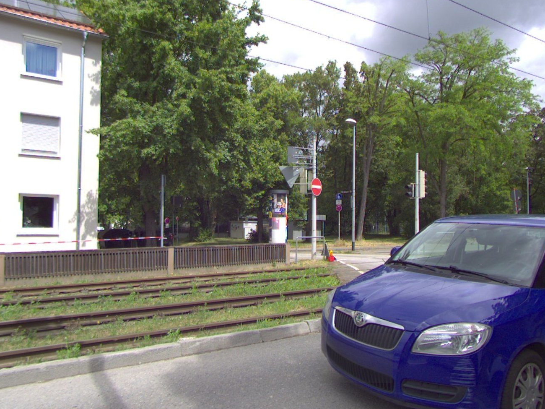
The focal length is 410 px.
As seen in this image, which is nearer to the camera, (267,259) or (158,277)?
(158,277)

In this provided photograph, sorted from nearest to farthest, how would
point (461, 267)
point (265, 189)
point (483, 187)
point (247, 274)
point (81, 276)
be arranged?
point (461, 267)
point (81, 276)
point (247, 274)
point (265, 189)
point (483, 187)

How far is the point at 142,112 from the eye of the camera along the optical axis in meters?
15.1

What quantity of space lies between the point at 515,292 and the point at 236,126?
605 inches

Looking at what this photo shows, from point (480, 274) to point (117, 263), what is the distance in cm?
881

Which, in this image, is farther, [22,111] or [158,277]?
[22,111]

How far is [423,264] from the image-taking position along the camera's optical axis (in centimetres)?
395

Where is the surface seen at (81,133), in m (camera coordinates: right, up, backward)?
(-7.01, 2.50, -14.69)

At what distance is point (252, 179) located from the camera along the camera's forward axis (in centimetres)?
3104

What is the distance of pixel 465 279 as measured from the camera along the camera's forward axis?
342cm

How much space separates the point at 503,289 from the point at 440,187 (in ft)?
105

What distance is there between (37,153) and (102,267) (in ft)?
21.0

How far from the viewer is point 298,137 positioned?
118ft

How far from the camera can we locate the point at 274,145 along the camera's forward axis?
1263 inches

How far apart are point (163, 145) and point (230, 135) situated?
2.97 metres

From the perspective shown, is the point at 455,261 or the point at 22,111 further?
the point at 22,111

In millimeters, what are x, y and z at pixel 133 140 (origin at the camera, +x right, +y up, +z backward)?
(-4974, 2203, -14405)

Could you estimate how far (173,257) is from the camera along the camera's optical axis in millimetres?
11069

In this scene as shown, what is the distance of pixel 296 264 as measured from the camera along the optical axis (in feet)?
40.6

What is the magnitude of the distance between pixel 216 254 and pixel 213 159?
151 inches

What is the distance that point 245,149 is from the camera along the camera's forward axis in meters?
16.6

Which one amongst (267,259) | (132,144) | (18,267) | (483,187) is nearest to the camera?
(18,267)

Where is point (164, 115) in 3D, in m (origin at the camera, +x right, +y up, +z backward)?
(-3.72, 2.90, -13.88)
